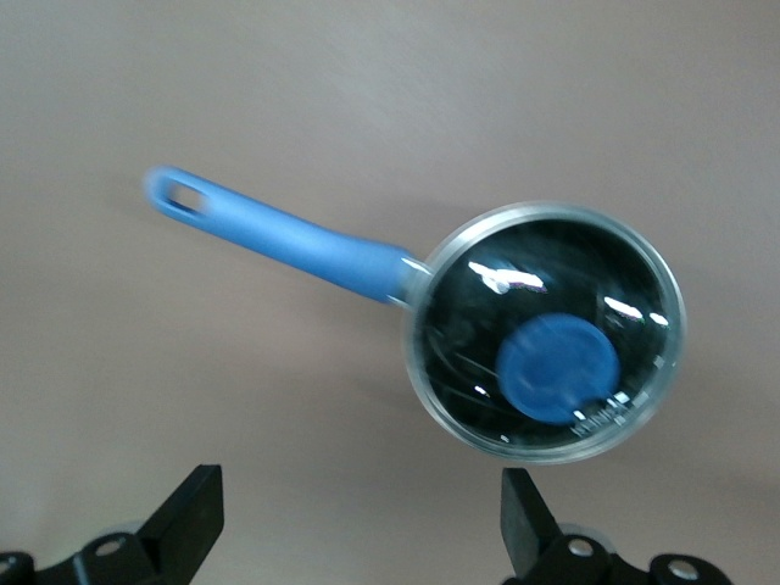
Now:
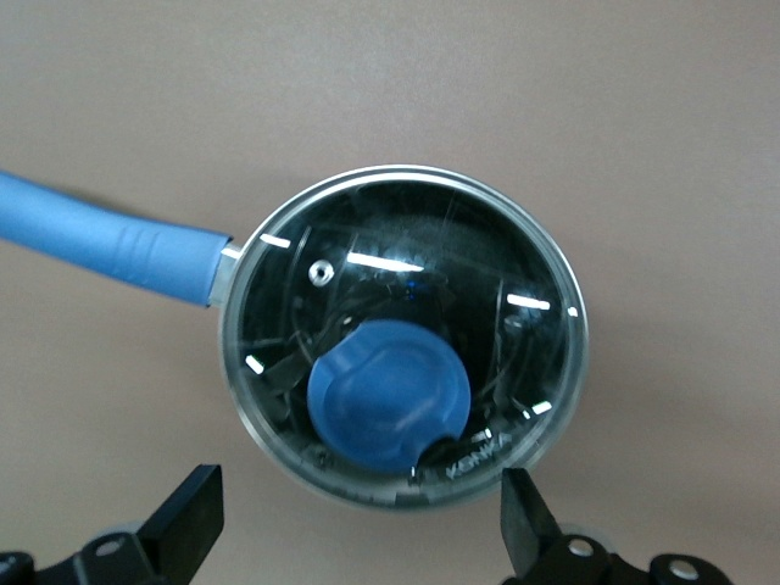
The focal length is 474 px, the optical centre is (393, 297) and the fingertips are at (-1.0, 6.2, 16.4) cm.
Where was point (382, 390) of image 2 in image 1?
[553, 363]
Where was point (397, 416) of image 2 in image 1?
[562, 381]
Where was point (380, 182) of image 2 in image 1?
[541, 214]
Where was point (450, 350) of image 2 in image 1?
[602, 334]
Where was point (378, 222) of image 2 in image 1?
[536, 244]
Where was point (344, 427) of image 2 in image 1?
[522, 389]
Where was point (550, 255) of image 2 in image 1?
[660, 272]
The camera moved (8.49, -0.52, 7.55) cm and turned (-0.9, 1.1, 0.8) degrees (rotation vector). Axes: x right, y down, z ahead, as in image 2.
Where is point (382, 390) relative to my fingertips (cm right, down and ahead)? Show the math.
Match in image 1: (553, 363)
Lens distortion: small
Corrected for the turn = (553, 363) rotated by (0.9, -1.1, -0.8) degrees = (543, 353)
Shift in x = 543 − 382 = 161 px
Pixels from centre = 543 − 393 = 150 px
Depth = (focal length × move right − pixels from centre × move ahead) / shift = (474 × 8.49 − 150 × 7.55) / 161 = (4024.26 − 1132.5) / 161 = 2891.76 / 161 = 18.0 cm
Right of the camera = (x − centre x) × depth / focal length = (382 − 393) × 18.0 / 474 = -0.4 cm
Down from the camera = (y − centre y) × depth / focal length = (390 − 297) × 18.0 / 474 = 3.5 cm
Offset = (right, down, depth) − fingertips = (-0.4, 3.5, 18.0) − (-1.0, 6.2, 16.4) = (0.6, -2.7, 1.6) cm
Between the fingers? no
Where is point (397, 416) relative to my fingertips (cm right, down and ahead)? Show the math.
Match in image 1: (562, 381)
Lens distortion: small
Corrected for the turn = (562, 381) rotated by (0.9, -1.1, -0.8) degrees = (552, 371)
Shift in x = 552 − 397 = 155 px
Pixels from centre = 552 − 393 = 159 px
Depth = (focal length × move right − pixels from centre × move ahead) / shift = (474 × 8.49 − 159 × 7.55) / 155 = (4024.26 − 1200.45) / 155 = 2823.81 / 155 = 18.2 cm
Right of the camera = (x − centre x) × depth / focal length = (397 − 393) × 18.2 / 474 = 0.2 cm
Down from the camera = (y − centre y) × depth / focal length = (416 − 297) × 18.2 / 474 = 4.6 cm
Offset = (right, down, depth) − fingertips = (0.2, 4.6, 18.2) − (-1.0, 6.2, 16.4) = (1.2, -1.6, 1.8) cm
Between the fingers? no
